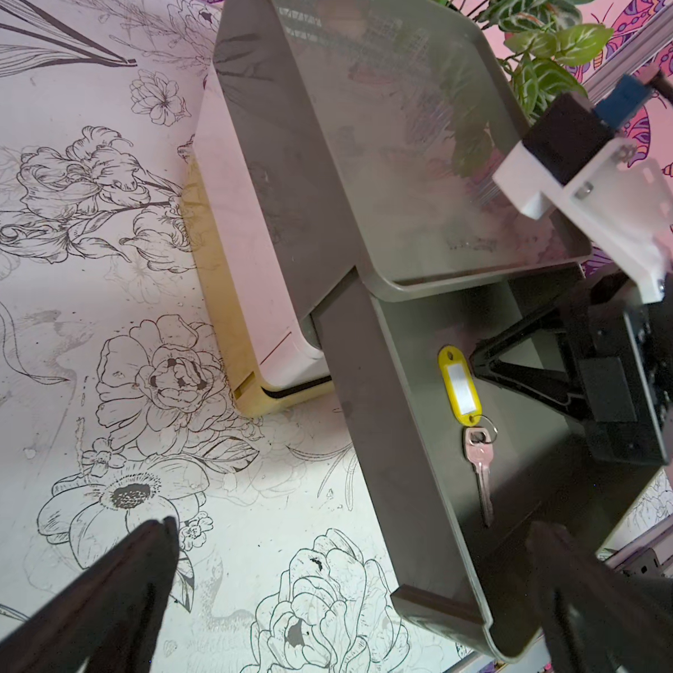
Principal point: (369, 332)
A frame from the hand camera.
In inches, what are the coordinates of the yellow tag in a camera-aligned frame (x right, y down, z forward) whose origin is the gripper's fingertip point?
2.4, -1.3, 5.6
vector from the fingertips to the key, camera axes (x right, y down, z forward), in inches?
2.9, 0.6, 5.2
